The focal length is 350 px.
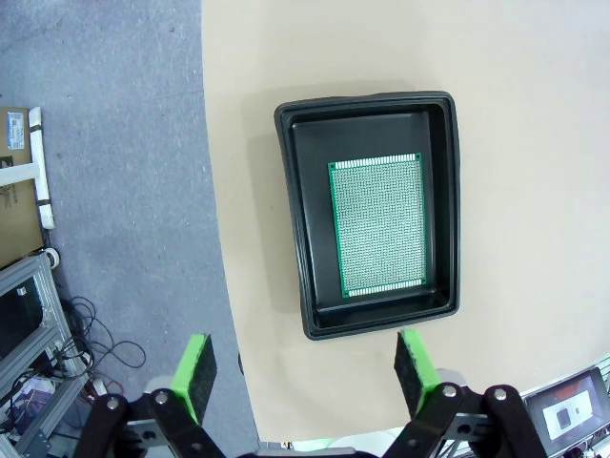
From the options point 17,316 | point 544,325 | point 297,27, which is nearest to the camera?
point 297,27

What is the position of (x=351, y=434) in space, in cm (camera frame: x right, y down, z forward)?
(5.5, 24.1, 35.9)

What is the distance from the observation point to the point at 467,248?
0.302 metres

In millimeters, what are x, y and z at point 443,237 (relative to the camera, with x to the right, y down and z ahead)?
(119, 4, 279)

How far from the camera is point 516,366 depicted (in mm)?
350

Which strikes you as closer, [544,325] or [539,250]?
[539,250]

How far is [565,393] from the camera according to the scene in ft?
1.750

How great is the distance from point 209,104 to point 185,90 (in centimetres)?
94.3

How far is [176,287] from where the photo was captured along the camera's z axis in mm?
1238

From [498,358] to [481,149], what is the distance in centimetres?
24.4

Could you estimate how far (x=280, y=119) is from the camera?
23.2 cm

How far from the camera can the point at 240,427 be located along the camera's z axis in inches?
57.30

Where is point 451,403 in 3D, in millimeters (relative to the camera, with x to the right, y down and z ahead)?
(39, 45, 77)

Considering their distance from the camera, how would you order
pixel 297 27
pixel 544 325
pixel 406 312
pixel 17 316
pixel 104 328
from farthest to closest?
pixel 104 328
pixel 17 316
pixel 544 325
pixel 406 312
pixel 297 27

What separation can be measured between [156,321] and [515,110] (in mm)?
1371

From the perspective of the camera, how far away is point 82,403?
1410 mm

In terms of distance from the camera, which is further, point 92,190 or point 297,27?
point 92,190

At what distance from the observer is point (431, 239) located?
0.294 metres

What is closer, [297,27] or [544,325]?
[297,27]

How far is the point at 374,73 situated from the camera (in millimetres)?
256

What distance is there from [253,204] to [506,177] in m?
0.237

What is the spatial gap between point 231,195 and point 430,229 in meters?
0.175

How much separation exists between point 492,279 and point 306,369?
0.211 meters
